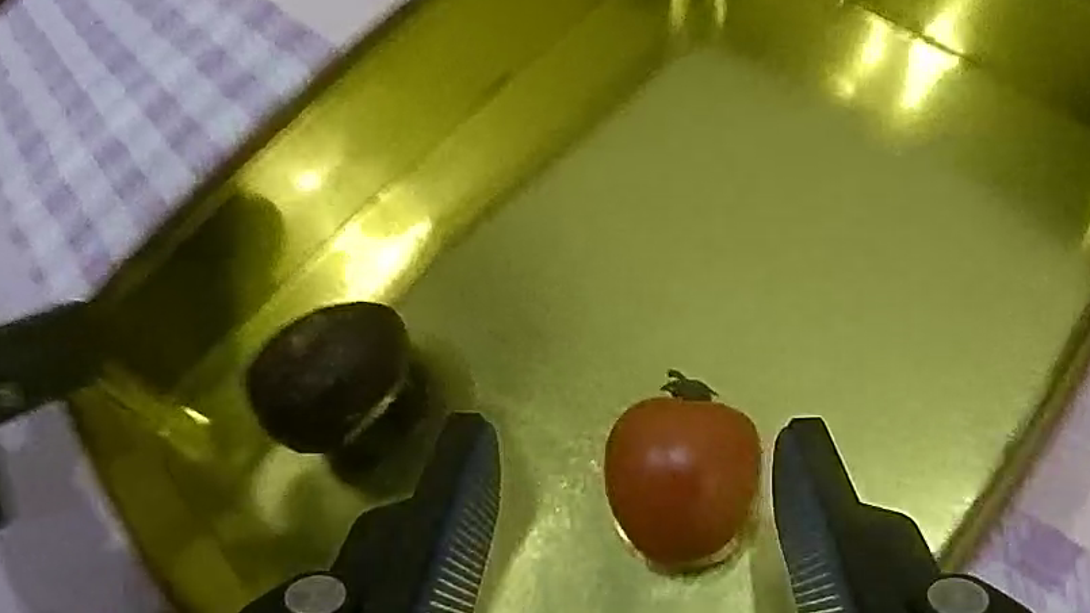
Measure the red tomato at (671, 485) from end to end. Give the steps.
Actual size ≈ 3.3 cm
Opposite edges: (632, 544), (727, 406)
Size in pixels = √((727 - 632)² + (544 - 406)²) = 168 px
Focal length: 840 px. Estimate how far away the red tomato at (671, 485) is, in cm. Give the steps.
Depth = focal length · actual size / size in pixels = 840 · 3.3 / 168 = 16.5 cm
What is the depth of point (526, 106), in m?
0.245
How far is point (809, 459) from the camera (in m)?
0.105
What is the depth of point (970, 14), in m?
0.214
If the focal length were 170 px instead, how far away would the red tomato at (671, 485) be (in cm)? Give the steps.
Depth = focal length · actual size / size in pixels = 170 · 3.3 / 168 = 3.3 cm
